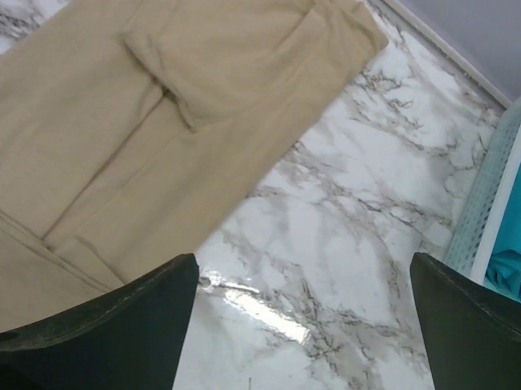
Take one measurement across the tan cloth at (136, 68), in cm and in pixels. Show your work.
True size ~ 23.2 cm
Endpoints: (69, 5), (258, 181)
Apparent size = sqrt((258 - 69)**2 + (181 - 5)**2) = 258 px
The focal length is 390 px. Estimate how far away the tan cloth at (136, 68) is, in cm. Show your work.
Distance = focal length * true size / apparent size = 390 * 23.2 / 258 = 35.1 cm
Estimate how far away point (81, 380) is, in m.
0.08
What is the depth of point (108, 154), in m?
0.34
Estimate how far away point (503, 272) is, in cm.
36.4
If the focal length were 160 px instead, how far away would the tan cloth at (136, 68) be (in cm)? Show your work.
Distance = focal length * true size / apparent size = 160 * 23.2 / 258 = 14.4 cm
